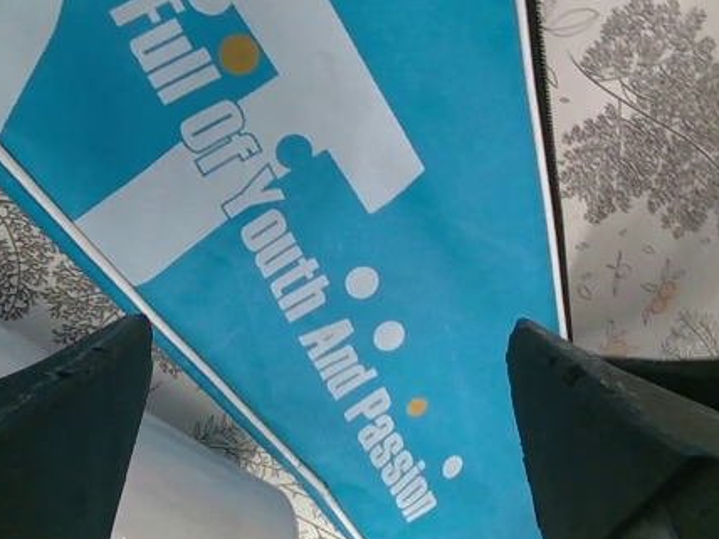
> How far from the spot at 561,128 is the spot at 360,397 (inches)?
5.0
> I'd like to know which is nearer the camera: the spot at 93,491 or the spot at 98,52.
spot at 93,491
> What depth does the camera see the spot at 513,9 at (inches)?
8.1
> Length of the straight line joining the spot at 578,492 and the spot at 93,491 (inches)?
3.2
